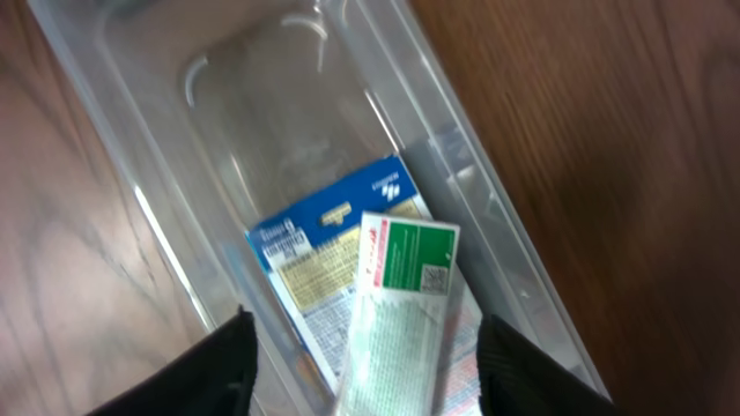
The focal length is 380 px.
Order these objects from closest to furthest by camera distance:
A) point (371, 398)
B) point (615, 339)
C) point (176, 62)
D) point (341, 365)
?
point (371, 398), point (341, 365), point (176, 62), point (615, 339)

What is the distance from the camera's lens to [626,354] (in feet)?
0.867

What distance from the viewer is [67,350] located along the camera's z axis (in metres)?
0.235

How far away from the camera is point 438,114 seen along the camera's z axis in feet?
0.835

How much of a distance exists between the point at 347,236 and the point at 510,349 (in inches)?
5.95

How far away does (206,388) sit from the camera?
0.067 meters

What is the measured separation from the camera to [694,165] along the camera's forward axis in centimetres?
26.9

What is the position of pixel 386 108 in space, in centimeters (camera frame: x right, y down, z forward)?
(1.3, -6.6, 25.2)

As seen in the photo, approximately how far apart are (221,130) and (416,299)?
6.42 inches

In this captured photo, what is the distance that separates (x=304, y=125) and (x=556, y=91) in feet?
0.580

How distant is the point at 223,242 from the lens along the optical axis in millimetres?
243

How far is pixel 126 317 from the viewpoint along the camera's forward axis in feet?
0.782

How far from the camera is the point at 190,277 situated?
241 mm

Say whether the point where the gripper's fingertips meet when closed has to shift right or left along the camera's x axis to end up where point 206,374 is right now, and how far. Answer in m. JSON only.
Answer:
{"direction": "left", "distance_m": 0.028}

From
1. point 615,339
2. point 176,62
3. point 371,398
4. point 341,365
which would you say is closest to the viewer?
point 371,398

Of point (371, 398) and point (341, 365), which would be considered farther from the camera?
point (341, 365)

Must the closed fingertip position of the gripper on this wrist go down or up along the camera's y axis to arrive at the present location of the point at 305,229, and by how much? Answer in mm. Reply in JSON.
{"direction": "up", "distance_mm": 22}

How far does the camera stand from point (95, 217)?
0.237 metres

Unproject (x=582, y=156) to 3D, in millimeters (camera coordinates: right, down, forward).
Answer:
(152, -35, 263)

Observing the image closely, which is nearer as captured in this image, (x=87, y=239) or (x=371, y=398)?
(x=371, y=398)

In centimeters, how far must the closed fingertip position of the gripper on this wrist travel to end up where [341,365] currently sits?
13.7

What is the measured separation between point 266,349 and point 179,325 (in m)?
0.058

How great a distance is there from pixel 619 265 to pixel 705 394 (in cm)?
11.5

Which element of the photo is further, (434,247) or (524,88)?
(524,88)

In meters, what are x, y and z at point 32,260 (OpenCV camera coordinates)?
(-0.210, 0.034, 0.234)

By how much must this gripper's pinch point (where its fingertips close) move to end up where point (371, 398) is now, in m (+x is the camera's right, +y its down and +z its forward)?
(0.003, 0.062, 0.094)

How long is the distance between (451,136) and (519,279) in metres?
0.109
